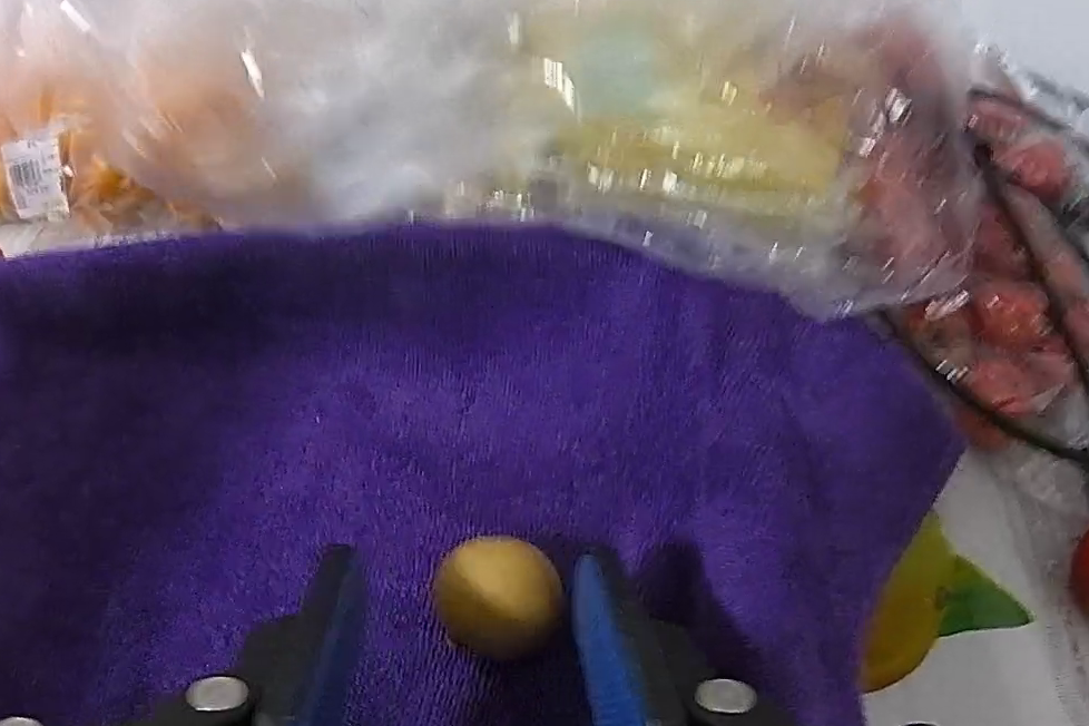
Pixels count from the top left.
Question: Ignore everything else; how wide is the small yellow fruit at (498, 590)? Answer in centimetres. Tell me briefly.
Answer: Best guess: 2.5cm.

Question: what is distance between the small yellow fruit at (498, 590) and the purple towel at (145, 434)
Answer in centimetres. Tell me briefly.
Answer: Just about 11.7cm.

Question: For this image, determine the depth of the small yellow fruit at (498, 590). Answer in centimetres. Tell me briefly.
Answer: Depth: 12.4cm.

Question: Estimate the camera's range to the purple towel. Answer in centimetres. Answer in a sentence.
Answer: I'd say 18.1cm.

